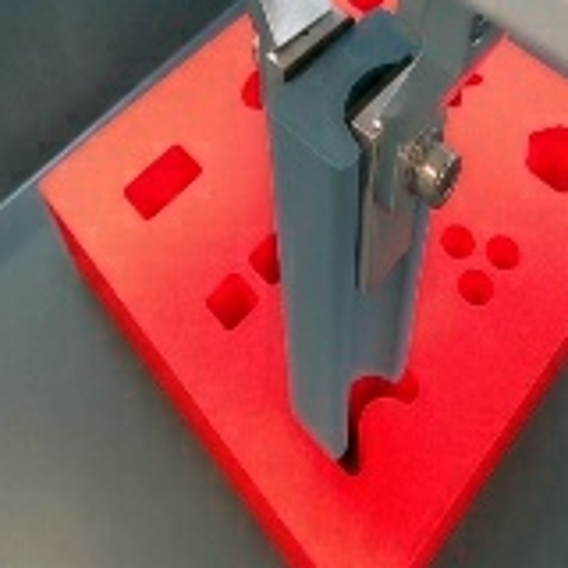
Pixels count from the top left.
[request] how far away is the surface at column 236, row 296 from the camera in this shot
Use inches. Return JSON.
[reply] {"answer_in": 10.0}
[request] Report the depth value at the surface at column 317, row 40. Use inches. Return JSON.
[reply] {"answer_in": 5.2}
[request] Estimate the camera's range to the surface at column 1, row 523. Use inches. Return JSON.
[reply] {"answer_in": 10.1}
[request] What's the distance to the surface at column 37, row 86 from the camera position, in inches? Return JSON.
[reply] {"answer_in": 13.9}
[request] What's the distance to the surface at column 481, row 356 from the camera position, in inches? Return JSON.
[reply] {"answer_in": 8.6}
